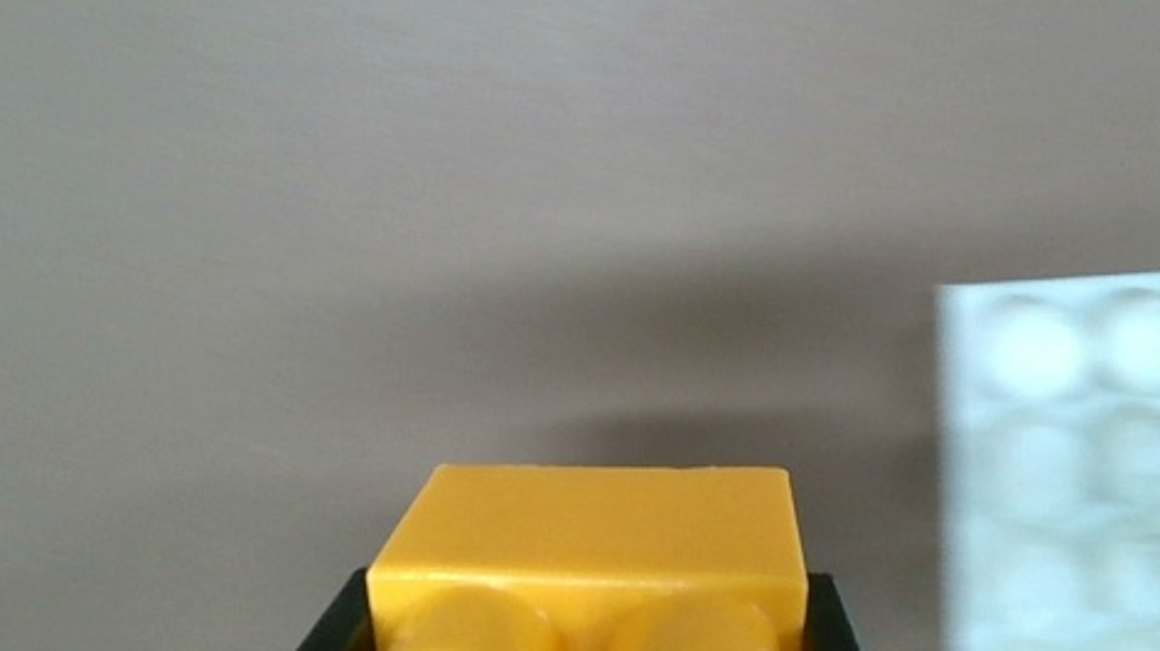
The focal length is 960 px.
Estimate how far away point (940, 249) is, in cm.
25.6
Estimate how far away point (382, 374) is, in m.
0.256
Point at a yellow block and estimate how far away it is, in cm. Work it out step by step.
Location: (605, 615)
Endpoints: (379, 650), (799, 650)
Size in the image = 799 - 379 = 420 px
True size ≈ 5.7 cm
Distance from the camera = focal length × true size / size in the image = 960 × 5.7 / 420 = 13.0 cm
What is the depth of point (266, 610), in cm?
26.4
